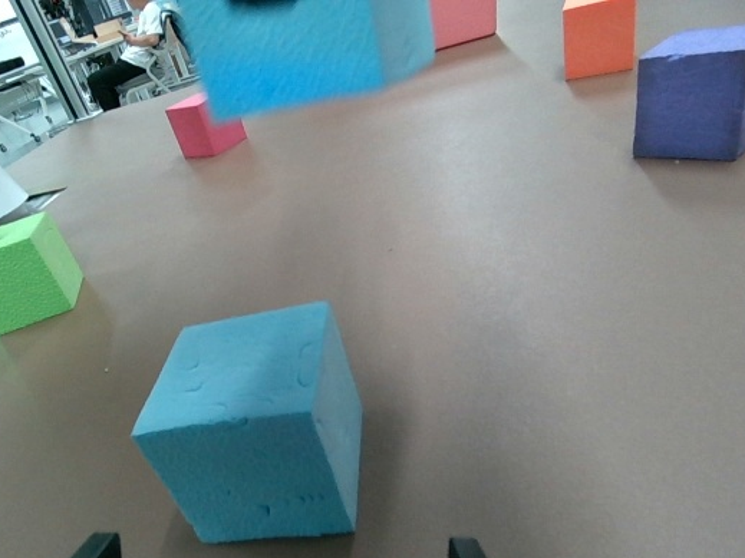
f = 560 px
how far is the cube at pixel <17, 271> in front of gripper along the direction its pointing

About 24.0cm.

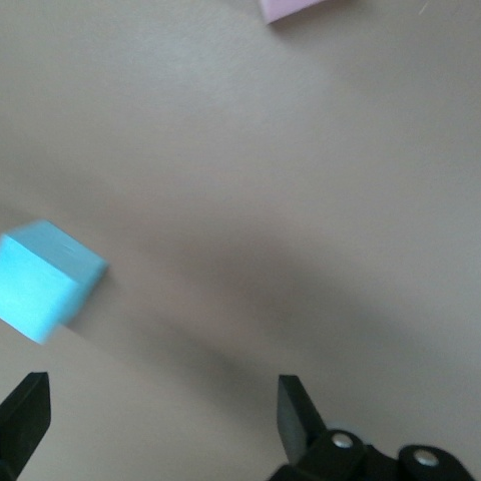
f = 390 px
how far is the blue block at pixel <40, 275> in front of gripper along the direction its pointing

About 11.3cm.

